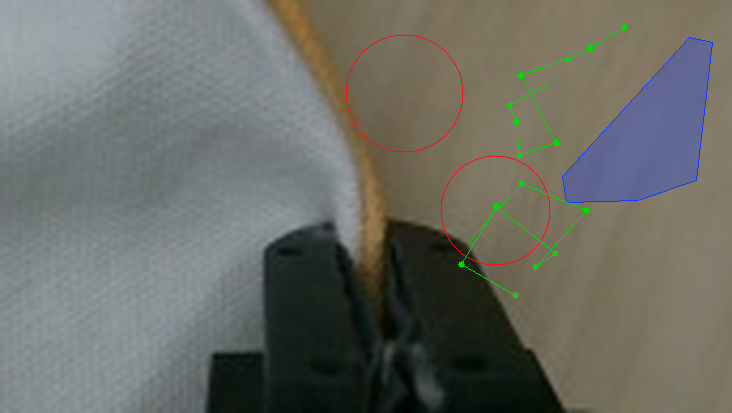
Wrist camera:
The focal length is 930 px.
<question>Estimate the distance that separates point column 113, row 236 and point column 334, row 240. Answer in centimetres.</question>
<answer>My estimate is 2.7 cm.</answer>
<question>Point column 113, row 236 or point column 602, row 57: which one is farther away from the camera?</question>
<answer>Point column 602, row 57, I'd say.</answer>
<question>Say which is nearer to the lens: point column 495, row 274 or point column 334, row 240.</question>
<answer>Point column 334, row 240 is nearer the lens.</answer>
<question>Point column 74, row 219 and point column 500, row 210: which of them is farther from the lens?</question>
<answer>Probably point column 500, row 210.</answer>
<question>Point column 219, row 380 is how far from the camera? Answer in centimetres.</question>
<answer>8.9 cm or so.</answer>
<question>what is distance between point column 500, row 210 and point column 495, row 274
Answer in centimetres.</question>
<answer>The distance is about 0.9 cm.</answer>
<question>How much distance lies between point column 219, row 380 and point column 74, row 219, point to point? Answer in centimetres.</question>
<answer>3.1 cm or so.</answer>
